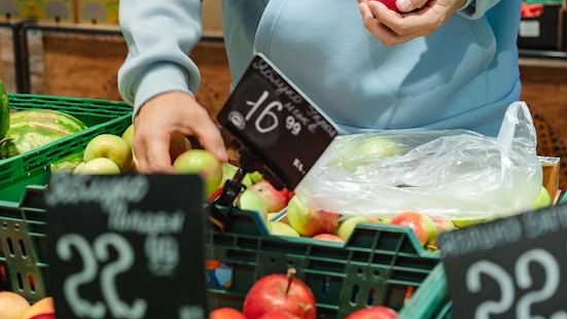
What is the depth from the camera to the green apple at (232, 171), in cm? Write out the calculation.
Edge pixels: (221, 182), (253, 182)
True span across the line of sight ≈ 5.3 cm
Span in pixels = 253 - 221 = 32 px
Focal length ≈ 900 px
Distance = focal length · true span / span in pixels = 900 · 5.3 / 32 = 149.1 cm
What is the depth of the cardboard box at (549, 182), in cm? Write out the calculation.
Edge pixels: (551, 156), (552, 202)
True span across the line of sight ≈ 8.4 cm
Span in pixels = √((552 - 551)² + (202 - 156)²) = 46 px
Distance = focal length · true span / span in pixels = 900 · 8.4 / 46 = 164.3 cm
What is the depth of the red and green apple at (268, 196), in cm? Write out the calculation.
Edge pixels: (260, 181), (282, 210)
True span across the line of sight ≈ 6.2 cm
Span in pixels = √((282 - 260)² + (210 - 181)²) = 36 px
Distance = focal length · true span / span in pixels = 900 · 6.2 / 36 = 155.0 cm
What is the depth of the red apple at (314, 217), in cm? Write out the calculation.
Edge pixels: (286, 208), (334, 231)
True span across the line of sight ≈ 8.3 cm
Span in pixels = √((334 - 286)² + (231 - 208)²) = 53 px
Distance = focal length · true span / span in pixels = 900 · 8.3 / 53 = 140.9 cm
